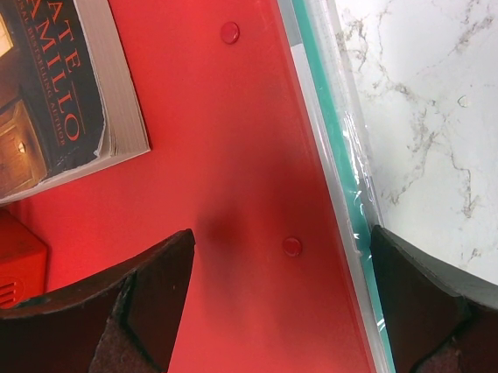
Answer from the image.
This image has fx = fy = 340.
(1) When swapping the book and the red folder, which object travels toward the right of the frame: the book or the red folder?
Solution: The book
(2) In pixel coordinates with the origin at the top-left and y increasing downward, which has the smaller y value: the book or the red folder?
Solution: The book
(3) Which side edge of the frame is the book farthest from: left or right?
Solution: Right
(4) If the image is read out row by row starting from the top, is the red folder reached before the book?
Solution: No
